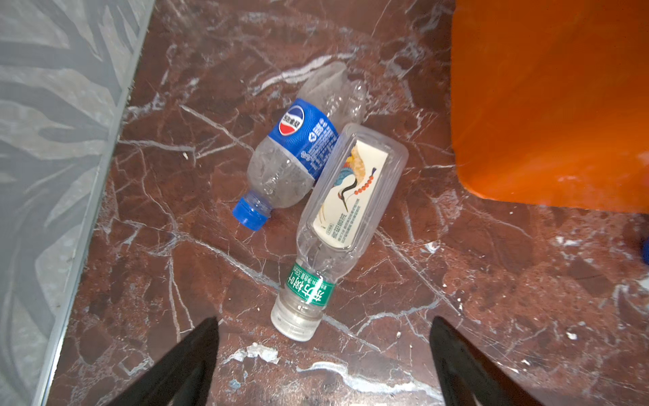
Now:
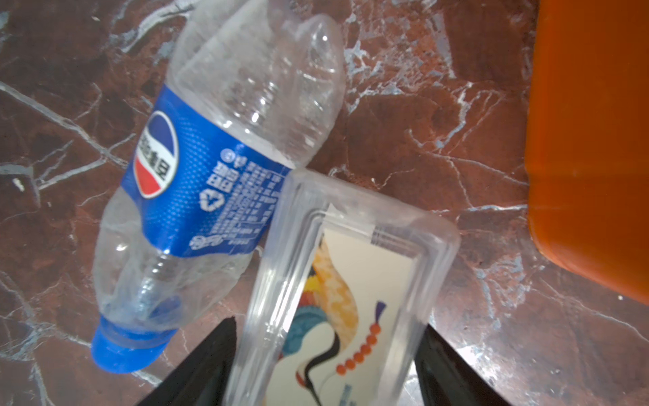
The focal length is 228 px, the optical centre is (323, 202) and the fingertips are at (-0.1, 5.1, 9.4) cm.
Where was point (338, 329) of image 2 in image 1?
[357, 177]
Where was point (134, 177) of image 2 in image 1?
[279, 130]
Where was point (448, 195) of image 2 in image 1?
[414, 160]
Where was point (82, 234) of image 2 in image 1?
[215, 181]
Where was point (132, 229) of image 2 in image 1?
[276, 149]
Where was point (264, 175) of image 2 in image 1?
[331, 134]
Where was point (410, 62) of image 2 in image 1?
[392, 100]
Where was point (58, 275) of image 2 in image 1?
[197, 204]
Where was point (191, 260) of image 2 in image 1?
[298, 162]
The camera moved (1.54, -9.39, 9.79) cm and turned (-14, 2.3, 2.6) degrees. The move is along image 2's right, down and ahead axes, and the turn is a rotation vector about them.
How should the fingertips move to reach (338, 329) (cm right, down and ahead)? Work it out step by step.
In image 1: (357, 177)
Lens distortion: small
With the camera's turn undone = (357, 177) rotated by (14, -2.3, -2.6) degrees = (347, 117)
Parallax in y = 117 − 329 = -212 px
Pixels from centre = 117 − 202 = -85 px
Depth = (focal length × move down − pixels from centre × move ahead) / parallax = (228 × (-9.39) − (-85) × 9.79) / (-212) = (-2140.92 − (-832.15)) / (-212) = -1308.77 / (-212) = 6.2 cm
Right of the camera ≈ 0.4 cm
Down from the camera ≈ 3.2 cm
Offset = (right, down, depth) − fingertips = (0.4, 3.2, 6.2) − (-0.1, 5.1, 9.4) = (0.5, -1.9, -3.2) cm
Between the fingers? no
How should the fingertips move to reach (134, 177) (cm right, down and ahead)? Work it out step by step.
In image 1: (279, 130)
Lens distortion: small
With the camera's turn undone = (279, 130) rotated by (14, -2.3, -2.6) degrees = (259, 64)
Parallax in x = 259 − 134 = 125 px
Pixels from centre = 259 − 323 = -64 px
Depth = (focal length × move right − pixels from centre × move ahead) / parallax = (228 × 1.54 − (-64) × 9.79) / 125 = (351.12 − (-626.56)) / 125 = 977.68 / 125 = 7.8 cm
Right of the camera = (x − centre x) × depth / focal length = (134 − 323) × 7.8 / 228 = -6.5 cm
Down from the camera = (y − centre y) × depth / focal length = (177 − 202) × 7.8 / 228 = -0.9 cm
Offset = (right, down, depth) − fingertips = (-6.5, -0.9, 7.8) − (-0.1, 5.1, 9.4) = (-6.4, -6.0, -1.6) cm
Between the fingers? no
